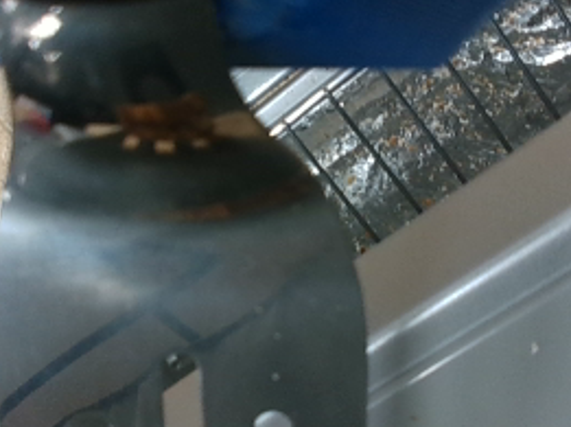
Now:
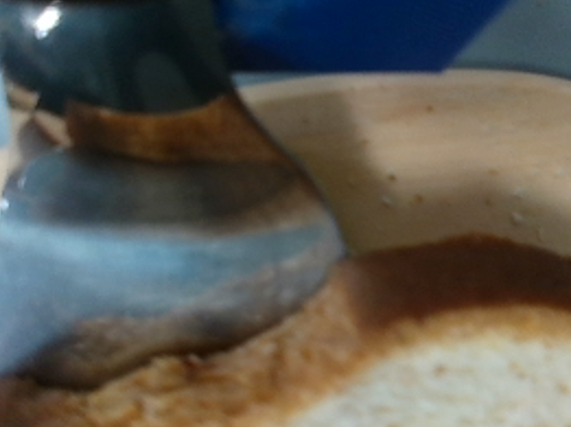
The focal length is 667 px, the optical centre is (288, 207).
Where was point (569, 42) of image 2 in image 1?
out of view
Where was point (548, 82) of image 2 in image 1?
out of view
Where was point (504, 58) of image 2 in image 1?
out of view
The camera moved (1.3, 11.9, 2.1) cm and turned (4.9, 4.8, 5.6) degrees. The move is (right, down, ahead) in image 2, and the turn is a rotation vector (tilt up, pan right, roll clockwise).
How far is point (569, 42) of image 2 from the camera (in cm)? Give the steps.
In image 1: out of view, so can't triangulate
Depth ≈ 11.9 cm
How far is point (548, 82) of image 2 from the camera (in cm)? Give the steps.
In image 1: out of view, so can't triangulate
Depth ≈ 10.3 cm
